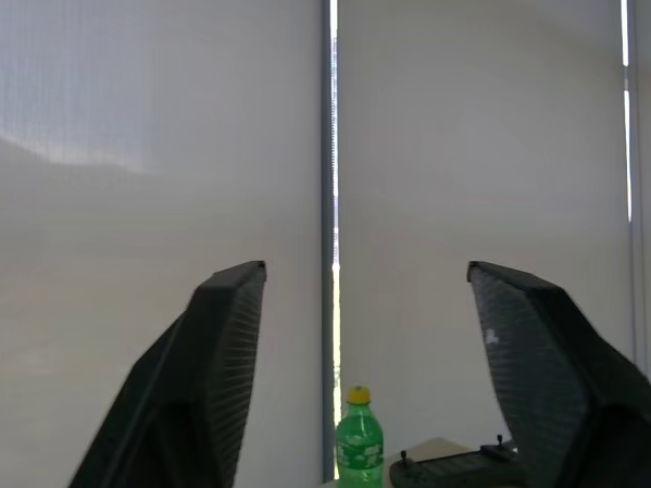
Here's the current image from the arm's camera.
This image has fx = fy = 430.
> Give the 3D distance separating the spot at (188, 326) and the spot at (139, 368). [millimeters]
10 millimeters
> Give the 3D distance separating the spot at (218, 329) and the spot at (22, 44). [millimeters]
743 millimeters
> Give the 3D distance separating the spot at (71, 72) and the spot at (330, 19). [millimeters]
519 millimeters
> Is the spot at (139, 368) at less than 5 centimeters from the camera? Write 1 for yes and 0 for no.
0
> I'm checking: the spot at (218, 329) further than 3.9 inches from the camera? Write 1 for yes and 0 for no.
0
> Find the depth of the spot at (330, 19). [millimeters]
902 millimeters
